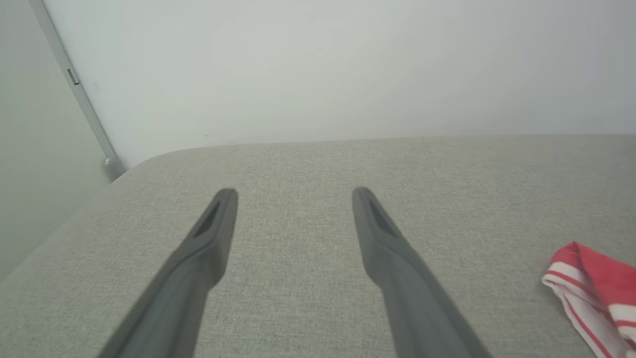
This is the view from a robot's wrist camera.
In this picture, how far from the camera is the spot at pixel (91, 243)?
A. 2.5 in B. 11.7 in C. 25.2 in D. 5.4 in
B
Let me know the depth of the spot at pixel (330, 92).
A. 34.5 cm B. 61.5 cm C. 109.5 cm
B
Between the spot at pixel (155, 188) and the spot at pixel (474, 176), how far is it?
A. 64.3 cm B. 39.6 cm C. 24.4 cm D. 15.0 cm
B
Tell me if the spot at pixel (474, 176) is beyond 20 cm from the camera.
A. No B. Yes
B
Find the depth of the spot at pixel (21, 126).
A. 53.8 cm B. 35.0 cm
A
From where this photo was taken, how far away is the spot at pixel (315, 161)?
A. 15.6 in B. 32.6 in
A
